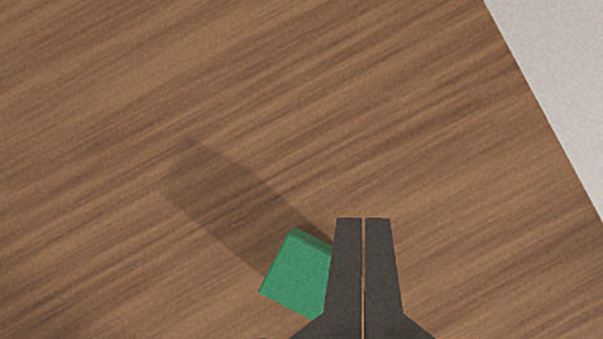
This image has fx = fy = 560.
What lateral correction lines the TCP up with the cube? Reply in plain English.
Around 0.041 meters left.
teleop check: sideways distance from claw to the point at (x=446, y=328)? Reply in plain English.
0.060 meters right.
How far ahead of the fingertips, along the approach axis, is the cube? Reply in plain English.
Estimated 0.120 meters.
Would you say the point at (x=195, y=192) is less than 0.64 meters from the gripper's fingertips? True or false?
True.
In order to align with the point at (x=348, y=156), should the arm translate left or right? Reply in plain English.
I'm going with left.
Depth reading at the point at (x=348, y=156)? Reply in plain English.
The point at (x=348, y=156) sits about 0.399 meters away.
